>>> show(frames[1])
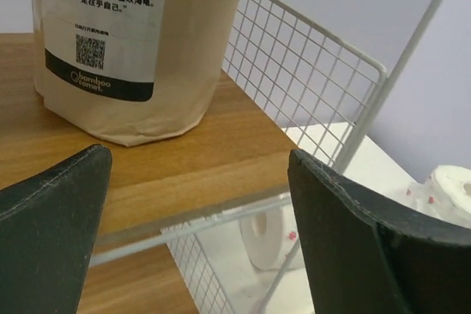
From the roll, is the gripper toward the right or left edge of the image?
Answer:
Left
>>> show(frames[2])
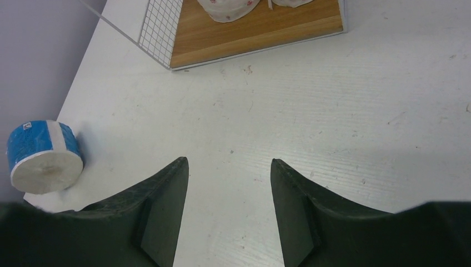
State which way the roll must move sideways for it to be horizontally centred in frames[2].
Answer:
Right
